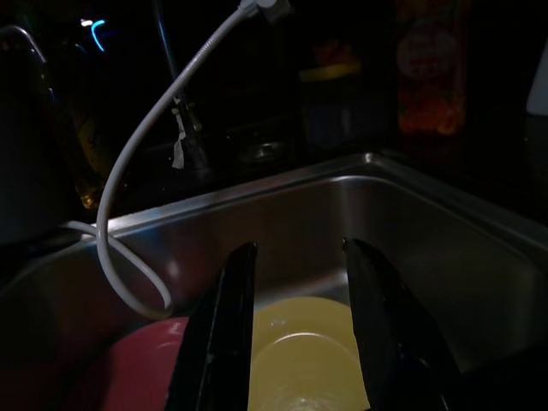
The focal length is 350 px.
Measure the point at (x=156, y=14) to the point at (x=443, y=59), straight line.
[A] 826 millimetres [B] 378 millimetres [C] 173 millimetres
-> B
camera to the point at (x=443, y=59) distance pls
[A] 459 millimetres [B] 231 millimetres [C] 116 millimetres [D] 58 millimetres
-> A
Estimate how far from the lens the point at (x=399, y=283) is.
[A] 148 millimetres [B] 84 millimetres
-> B
